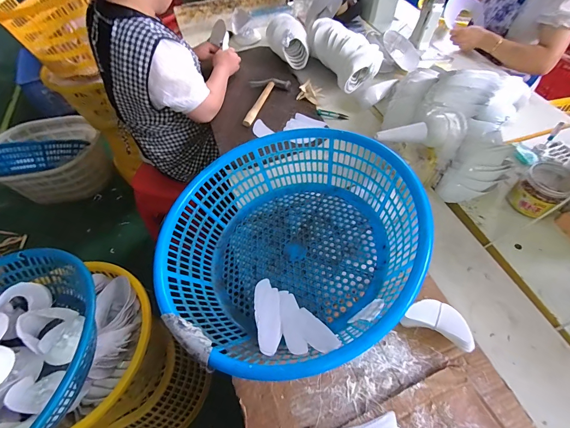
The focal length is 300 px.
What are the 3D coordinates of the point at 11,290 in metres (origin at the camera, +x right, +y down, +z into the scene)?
(-0.690, 0.192, 0.767)

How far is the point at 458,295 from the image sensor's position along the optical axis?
0.635m

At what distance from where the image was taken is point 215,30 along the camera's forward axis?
110.0cm

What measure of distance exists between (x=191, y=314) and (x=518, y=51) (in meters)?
1.377

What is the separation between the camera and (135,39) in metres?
0.789

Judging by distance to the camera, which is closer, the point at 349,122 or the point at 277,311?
the point at 277,311

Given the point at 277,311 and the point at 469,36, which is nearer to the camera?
the point at 277,311

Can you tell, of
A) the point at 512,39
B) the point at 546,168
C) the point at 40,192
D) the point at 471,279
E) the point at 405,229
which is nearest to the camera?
the point at 405,229

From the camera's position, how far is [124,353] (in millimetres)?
828

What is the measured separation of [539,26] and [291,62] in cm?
87.2

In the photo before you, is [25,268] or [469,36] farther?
[469,36]

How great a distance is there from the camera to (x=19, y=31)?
3.723 feet

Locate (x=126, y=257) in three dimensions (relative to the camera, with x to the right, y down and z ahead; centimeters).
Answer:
(-81.9, 22.5, 157.3)

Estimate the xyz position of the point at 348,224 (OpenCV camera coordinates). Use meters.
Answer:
(0.145, 0.023, 0.691)

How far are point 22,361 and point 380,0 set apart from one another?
164.7 cm

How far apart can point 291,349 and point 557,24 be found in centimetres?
132.7

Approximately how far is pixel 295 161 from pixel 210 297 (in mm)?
385

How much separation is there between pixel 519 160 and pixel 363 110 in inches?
17.86

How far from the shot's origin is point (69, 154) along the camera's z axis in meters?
1.600

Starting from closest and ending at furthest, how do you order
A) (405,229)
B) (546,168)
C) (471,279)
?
(405,229)
(471,279)
(546,168)

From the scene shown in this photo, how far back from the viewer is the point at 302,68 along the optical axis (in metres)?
1.094

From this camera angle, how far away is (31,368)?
2.324 ft

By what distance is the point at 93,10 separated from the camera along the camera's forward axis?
0.822 meters
